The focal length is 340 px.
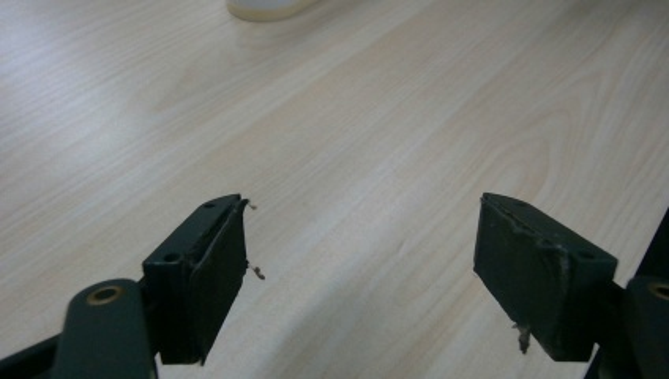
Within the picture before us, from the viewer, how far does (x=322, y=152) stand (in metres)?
0.184

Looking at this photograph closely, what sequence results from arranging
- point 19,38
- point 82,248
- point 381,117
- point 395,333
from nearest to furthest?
point 395,333 < point 82,248 < point 381,117 < point 19,38

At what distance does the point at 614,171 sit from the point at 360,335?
155 mm

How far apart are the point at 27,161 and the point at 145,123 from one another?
0.063 meters

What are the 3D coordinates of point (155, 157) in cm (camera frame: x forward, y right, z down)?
(18.5, -9.7, -1.8)

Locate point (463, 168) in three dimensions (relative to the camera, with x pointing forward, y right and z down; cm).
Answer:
(17.7, 6.7, -1.1)

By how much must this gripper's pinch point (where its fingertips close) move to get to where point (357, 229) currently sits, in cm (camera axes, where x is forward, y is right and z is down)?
(4.4, 0.1, 1.1)

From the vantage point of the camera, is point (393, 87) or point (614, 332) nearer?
point (614, 332)

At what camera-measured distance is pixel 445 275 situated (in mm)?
145

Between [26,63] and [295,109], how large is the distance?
195mm

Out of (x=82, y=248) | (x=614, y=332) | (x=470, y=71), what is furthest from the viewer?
(x=470, y=71)

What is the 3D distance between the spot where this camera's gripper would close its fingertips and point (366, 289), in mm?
44

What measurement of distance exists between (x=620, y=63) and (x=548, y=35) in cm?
4.9

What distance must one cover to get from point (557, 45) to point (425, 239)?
18.6cm

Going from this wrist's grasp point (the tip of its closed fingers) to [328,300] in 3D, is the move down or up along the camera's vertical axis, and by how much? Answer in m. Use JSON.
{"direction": "down", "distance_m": 0.038}

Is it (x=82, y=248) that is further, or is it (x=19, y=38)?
(x=19, y=38)

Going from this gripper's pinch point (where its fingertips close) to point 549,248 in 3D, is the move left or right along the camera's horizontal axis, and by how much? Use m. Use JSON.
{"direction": "right", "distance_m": 0.034}

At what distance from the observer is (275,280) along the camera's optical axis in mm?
145

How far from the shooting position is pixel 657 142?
0.185 metres

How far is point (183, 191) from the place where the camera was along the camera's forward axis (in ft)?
0.562

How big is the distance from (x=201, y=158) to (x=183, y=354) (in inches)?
5.24

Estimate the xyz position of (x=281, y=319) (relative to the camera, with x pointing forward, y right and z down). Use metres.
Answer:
(0.136, -0.021, 0.052)

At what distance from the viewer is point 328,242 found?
15.4cm

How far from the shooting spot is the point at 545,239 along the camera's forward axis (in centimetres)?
7.1

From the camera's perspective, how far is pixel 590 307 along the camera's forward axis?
0.065m

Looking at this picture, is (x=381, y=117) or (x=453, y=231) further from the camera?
(x=381, y=117)

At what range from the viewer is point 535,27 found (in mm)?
249
